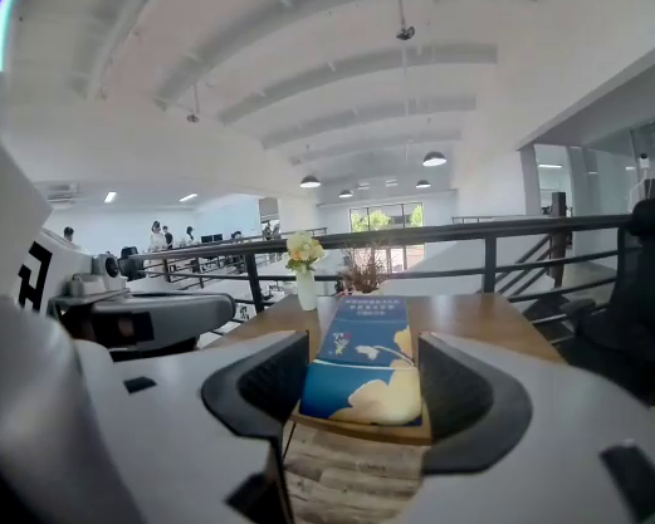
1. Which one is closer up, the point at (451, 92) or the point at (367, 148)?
the point at (451, 92)
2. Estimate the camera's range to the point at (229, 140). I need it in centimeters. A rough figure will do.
400 centimetres
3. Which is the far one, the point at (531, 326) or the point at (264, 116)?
the point at (264, 116)
